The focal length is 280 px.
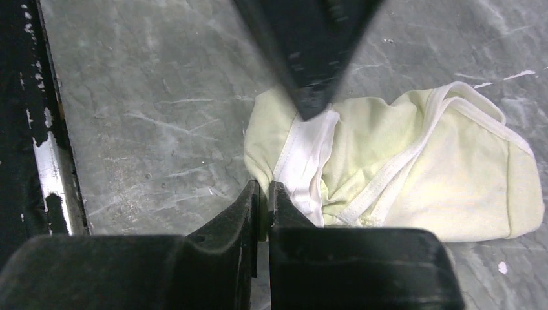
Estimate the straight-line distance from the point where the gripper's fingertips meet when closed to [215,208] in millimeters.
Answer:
32

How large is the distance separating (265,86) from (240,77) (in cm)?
1.6

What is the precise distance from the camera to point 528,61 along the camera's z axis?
0.213 m

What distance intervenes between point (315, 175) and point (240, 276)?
92 millimetres

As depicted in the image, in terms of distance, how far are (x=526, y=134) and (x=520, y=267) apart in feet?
0.302

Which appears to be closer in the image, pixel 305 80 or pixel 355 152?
pixel 305 80

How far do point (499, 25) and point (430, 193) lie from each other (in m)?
0.157

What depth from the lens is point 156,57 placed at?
0.545 feet

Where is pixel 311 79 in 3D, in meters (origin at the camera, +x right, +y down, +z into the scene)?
(0.011, -0.025, 0.096)

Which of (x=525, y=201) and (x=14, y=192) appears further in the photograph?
(x=525, y=201)

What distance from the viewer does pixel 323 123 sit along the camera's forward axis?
0.152 metres

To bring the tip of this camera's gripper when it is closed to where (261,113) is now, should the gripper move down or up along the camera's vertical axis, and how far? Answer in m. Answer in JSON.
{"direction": "up", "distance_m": 0.041}

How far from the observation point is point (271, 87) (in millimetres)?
174

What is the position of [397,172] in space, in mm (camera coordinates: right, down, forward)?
(67, 10, 158)

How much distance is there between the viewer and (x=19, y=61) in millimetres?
152

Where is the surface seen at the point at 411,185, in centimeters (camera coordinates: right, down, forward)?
(7.7, 1.9, 16.2)

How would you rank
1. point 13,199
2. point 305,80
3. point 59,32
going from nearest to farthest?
point 305,80 → point 13,199 → point 59,32

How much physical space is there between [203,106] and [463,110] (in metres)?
0.169

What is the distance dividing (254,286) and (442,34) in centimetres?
21.5

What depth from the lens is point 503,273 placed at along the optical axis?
175 millimetres

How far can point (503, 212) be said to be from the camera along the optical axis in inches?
6.64

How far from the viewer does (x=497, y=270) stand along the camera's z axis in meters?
0.175

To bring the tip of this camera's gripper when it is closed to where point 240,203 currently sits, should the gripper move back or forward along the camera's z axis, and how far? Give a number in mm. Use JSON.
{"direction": "back", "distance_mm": 37}

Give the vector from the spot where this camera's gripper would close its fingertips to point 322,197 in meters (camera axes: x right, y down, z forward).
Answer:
(0.029, 0.005, 0.001)

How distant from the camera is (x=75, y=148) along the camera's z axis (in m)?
0.149

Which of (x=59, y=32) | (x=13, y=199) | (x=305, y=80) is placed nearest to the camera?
(x=305, y=80)
